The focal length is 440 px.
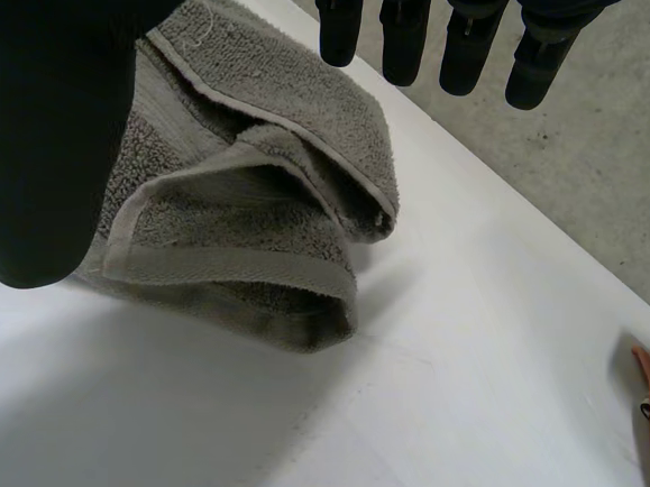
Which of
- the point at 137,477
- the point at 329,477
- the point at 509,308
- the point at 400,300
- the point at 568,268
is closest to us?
the point at 137,477

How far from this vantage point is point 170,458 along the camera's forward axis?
0.131 m

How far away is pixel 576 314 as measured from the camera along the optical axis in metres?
0.396

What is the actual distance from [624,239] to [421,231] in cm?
39.6

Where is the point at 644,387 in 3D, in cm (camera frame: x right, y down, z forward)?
(26.0, 11.7, 36.0)

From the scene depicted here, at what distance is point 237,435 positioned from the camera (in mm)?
148

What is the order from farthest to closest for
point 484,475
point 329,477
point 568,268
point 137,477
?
point 568,268, point 484,475, point 329,477, point 137,477

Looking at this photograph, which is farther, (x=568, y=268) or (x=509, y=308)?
(x=568, y=268)

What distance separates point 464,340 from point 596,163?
0.441m

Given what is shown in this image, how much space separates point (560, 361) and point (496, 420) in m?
0.116

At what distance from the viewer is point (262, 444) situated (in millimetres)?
150

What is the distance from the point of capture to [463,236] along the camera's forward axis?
383mm

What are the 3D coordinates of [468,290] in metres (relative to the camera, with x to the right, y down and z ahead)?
(0.102, 0.033, 0.316)

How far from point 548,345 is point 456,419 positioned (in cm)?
14.9

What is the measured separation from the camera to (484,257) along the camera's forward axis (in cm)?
37.6

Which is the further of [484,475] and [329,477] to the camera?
[484,475]

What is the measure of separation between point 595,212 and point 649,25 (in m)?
0.226

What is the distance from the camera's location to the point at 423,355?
23.3 cm

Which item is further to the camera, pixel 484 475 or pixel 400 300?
pixel 400 300

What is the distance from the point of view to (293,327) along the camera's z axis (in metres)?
0.192

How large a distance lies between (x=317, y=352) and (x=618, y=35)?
57.2 cm

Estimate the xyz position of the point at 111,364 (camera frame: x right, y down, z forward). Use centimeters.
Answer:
(-7.0, 3.9, 14.3)

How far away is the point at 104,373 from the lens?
5.49 inches
